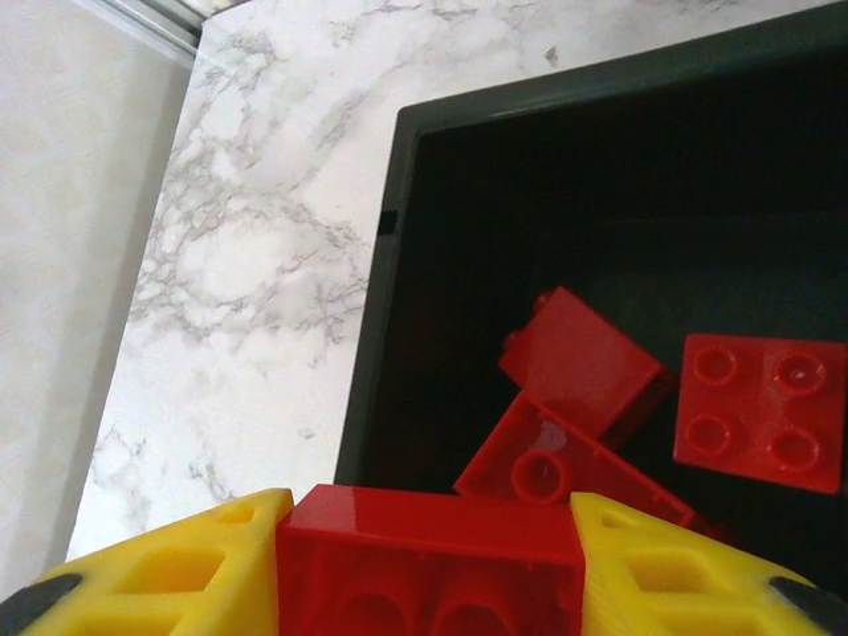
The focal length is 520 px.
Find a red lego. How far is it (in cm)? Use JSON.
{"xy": [761, 416], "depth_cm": 11.3}
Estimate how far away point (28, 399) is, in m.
0.425
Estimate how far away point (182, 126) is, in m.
0.419
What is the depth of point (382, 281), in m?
0.140
